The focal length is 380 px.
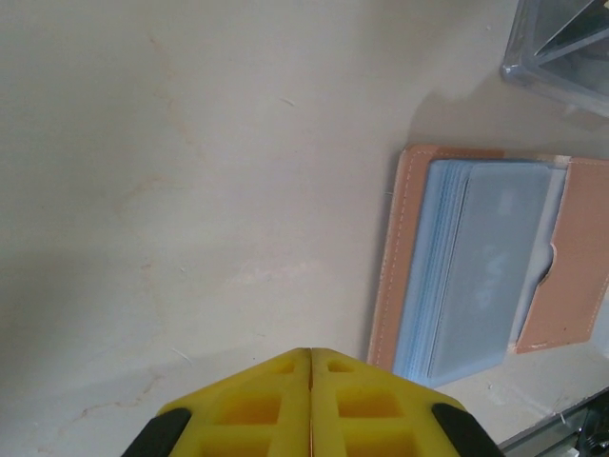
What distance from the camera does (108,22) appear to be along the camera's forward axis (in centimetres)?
7.9

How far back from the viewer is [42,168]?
0.080 m

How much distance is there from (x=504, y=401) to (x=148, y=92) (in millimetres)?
255

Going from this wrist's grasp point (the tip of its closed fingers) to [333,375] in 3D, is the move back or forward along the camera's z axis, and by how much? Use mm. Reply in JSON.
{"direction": "back", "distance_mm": 18}

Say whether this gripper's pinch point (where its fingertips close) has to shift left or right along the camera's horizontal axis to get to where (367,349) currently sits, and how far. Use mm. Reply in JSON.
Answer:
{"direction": "right", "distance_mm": 24}

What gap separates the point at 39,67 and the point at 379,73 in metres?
0.088

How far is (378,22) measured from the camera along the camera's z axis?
111 mm

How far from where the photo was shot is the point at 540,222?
0.170 metres

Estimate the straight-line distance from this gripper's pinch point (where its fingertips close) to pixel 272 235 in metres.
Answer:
0.040

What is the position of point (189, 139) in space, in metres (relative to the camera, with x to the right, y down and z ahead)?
(-0.029, -0.022, 0.094)

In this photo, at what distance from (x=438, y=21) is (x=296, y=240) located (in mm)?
85

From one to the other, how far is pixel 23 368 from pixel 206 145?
7.1 cm

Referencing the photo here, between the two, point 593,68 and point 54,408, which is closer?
point 54,408

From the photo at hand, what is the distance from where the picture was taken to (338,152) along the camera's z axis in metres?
0.117

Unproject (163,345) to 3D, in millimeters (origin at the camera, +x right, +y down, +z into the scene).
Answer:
(-40, 33, 106)

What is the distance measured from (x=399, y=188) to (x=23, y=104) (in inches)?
4.03

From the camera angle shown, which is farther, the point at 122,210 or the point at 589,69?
the point at 589,69

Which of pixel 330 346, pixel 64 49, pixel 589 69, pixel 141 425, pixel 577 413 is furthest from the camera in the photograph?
pixel 577 413

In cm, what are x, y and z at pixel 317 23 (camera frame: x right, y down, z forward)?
(0.3, -5.6, 10.1)

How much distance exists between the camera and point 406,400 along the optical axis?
0.218 ft

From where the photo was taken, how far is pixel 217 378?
4.66 inches

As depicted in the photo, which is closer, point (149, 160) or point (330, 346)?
point (149, 160)

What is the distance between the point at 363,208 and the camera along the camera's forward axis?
0.128 m

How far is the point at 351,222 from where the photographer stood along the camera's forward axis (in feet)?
0.417

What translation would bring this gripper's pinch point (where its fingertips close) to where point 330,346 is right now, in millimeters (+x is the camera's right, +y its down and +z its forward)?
(8, 9, 46)

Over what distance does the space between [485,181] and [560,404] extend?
0.802 feet

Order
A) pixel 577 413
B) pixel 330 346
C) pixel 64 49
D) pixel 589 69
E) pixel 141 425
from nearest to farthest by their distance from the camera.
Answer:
pixel 64 49 → pixel 141 425 → pixel 330 346 → pixel 589 69 → pixel 577 413
